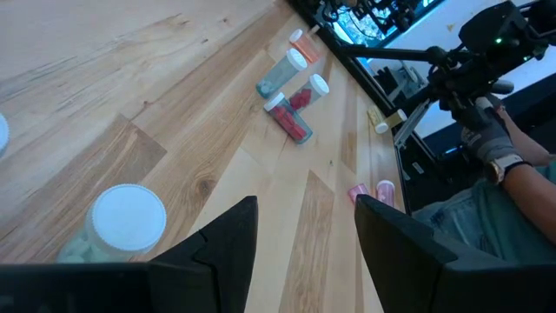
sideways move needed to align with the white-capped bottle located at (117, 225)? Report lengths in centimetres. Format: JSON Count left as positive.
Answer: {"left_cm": 7}
